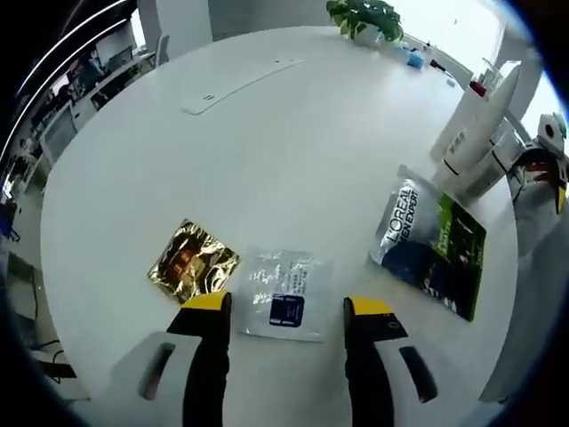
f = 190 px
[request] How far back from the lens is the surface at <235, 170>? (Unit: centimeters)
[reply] Close to 17.2 centimeters.
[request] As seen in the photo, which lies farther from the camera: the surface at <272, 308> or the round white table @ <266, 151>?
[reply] It would be the round white table @ <266, 151>.
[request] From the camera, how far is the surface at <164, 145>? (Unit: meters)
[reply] About 0.194 meters from the camera.
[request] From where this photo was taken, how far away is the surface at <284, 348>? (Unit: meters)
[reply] It's 0.106 meters away.
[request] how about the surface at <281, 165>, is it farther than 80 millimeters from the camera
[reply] Yes
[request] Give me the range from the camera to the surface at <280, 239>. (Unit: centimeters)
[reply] Somewhere near 14.2 centimeters.
